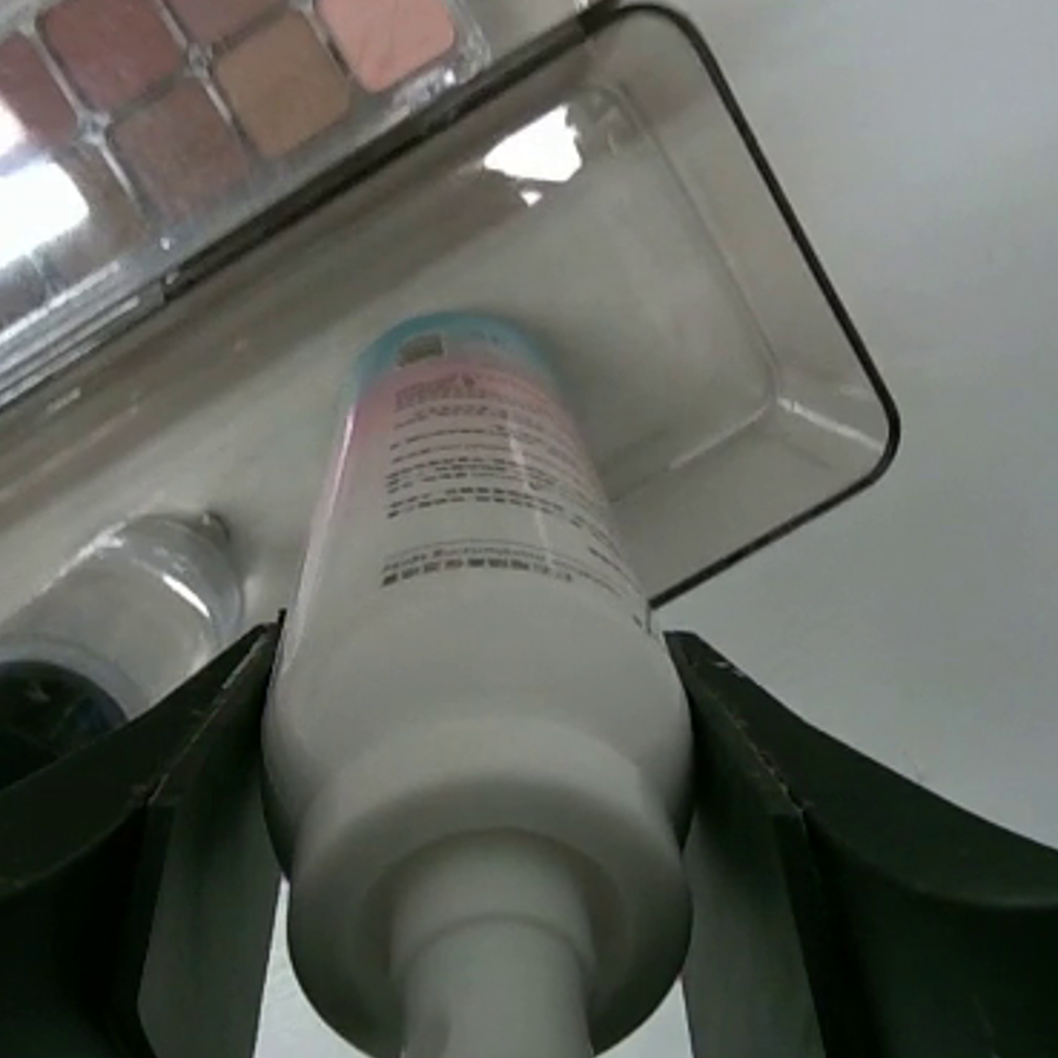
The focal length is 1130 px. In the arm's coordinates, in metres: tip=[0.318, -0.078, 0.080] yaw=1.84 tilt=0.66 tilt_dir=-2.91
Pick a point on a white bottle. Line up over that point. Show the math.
White bottle: pixel (477, 732)
Spot straight below the gripper: (471, 655)
Gap right in the picture ≈ 0.000 m
Gap up in the picture ≈ 0.010 m, ignoring height (the point only appears below the landing spot because of the viewpoint)
Picture right, in the arm's axes = (cos(yaw), sin(yaw)) = (cos(1.84), sin(1.84)) = (-0.266, 0.964)
Picture up, in the arm's axes = (-sin(yaw), cos(yaw)) = (-0.964, -0.266)
Move = gap right × picture right + gap up × picture up = 0.000 × (-0.266, 0.964) + 0.010 × (-0.964, -0.266) = (-0.010, -0.003) m
Target = tip + move = (0.318, -0.078) + (-0.010, -0.003) = (0.308, -0.081) m
Distance to move = √((-0.010)² + (-0.003)²) = 0.010 m
Lined up to begin with (within 0.02 m)? 0.010 < 0.02, so yes
